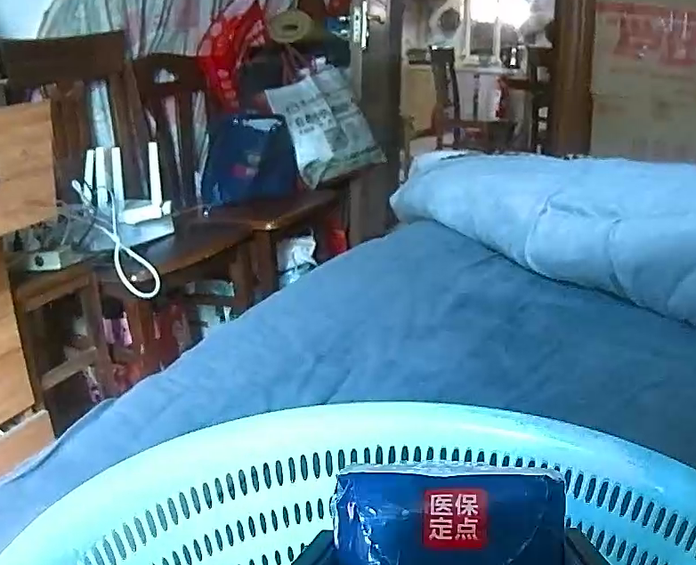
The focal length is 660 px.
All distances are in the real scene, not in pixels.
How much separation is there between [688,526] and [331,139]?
1.923 meters

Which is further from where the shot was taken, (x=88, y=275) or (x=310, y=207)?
(x=310, y=207)

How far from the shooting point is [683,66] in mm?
1615

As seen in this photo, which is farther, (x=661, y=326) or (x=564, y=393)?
(x=661, y=326)

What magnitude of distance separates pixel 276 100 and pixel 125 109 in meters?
0.506

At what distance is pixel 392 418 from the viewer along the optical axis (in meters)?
0.363

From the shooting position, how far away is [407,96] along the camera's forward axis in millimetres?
2703

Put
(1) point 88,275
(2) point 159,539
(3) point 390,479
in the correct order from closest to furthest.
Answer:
(3) point 390,479 → (2) point 159,539 → (1) point 88,275

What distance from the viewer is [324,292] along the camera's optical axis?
0.912 meters

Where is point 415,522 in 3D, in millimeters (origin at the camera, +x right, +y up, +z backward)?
(12, -45, -120)

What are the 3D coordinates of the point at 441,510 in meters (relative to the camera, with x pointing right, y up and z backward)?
(0.017, -0.043, -0.120)

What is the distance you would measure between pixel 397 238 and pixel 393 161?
4.452 ft

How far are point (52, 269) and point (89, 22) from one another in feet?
2.643

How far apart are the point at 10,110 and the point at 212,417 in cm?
62.8

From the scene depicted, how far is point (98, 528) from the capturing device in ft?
0.895

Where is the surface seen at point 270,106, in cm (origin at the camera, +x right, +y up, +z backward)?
(-25.7, 56.2, -206.9)

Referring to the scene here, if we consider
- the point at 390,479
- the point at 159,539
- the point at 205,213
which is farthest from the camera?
the point at 205,213

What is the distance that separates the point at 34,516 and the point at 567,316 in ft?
2.193

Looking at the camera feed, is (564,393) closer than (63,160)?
Yes

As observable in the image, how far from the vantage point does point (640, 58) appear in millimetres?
1670

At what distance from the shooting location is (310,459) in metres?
0.344

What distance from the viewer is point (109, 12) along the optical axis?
5.663ft

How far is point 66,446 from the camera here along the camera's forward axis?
0.566 m
